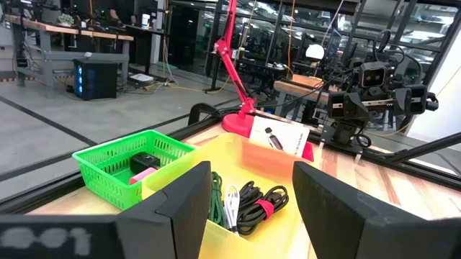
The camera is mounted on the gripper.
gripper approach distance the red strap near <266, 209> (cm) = 18
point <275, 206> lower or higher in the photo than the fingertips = lower
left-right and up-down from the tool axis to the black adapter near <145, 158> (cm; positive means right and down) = (-16, 12)
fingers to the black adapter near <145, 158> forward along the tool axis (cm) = 25
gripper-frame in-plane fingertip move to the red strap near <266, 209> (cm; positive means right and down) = (4, 17)
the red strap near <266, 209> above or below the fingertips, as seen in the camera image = below
